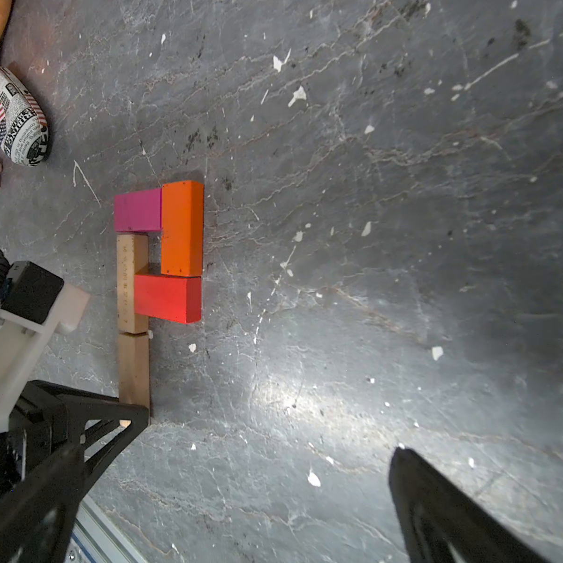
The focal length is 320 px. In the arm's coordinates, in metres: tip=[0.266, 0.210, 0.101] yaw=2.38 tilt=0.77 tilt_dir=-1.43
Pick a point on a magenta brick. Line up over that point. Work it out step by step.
Magenta brick: at (137, 206)
Going straight down, the gripper lands at: (346, 382)
Offset right in the picture ≈ -0.156 m
Offset up in the picture ≈ 0.103 m
Picture right, in the arm's axes = (cos(yaw), sin(yaw)) = (cos(2.38), sin(2.38)) = (-0.724, 0.690)
Picture up, in the arm's axes = (-sin(yaw), cos(yaw)) = (-0.690, -0.724)
Move = offset right × picture right + offset up × picture up = -0.156 × (-0.724, 0.690) + 0.103 × (-0.690, -0.724) = (0.042, -0.182) m
Goal = tip + move = (0.266, 0.210) + (0.042, -0.182) = (0.308, 0.028) m
Length of the move = √(0.042² + (-0.182)²) = 0.187 m
Lined up to begin with (within 0.02 m)? 0.187 ≥ 0.02, so no
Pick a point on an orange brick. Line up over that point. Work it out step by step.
Orange brick: at (181, 194)
Going straight down, the gripper lands at: (346, 382)
Offset right in the picture ≈ -0.106 m
Offset up in the picture ≈ 0.104 m
Picture right, in the arm's axes = (cos(yaw), sin(yaw)) = (cos(2.38), sin(2.38)) = (-0.724, 0.690)
Picture up, in the arm's axes = (-sin(yaw), cos(yaw)) = (-0.690, -0.724)
Move = offset right × picture right + offset up × picture up = -0.106 × (-0.724, 0.690) + 0.104 × (-0.690, -0.724) = (0.005, -0.148) m
Goal = tip + move = (0.266, 0.210) + (0.005, -0.148) = (0.271, 0.062) m
Length of the move = √(0.005² + (-0.148)²) = 0.148 m
Lined up to begin with (within 0.02 m)? 0.148 ≥ 0.02, so no
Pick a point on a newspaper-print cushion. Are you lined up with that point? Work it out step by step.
Newspaper-print cushion: at (12, 114)
Going straight down, the gripper lands at: (346, 382)
Offset right in the picture ≈ -0.361 m
Offset up in the picture ≈ 0.219 m
Picture right, in the arm's axes = (cos(yaw), sin(yaw)) = (cos(2.38), sin(2.38)) = (-0.724, 0.690)
Picture up, in the arm's axes = (-sin(yaw), cos(yaw)) = (-0.690, -0.724)
Move = offset right × picture right + offset up × picture up = -0.361 × (-0.724, 0.690) + 0.219 × (-0.690, -0.724) = (0.110, -0.408) m
Goal = tip + move = (0.266, 0.210) + (0.110, -0.408) = (0.376, -0.198) m
Length of the move = √(0.110² + (-0.408)²) = 0.423 m
Lined up (within 0.02 m)? 0.423 ≥ 0.02, so no
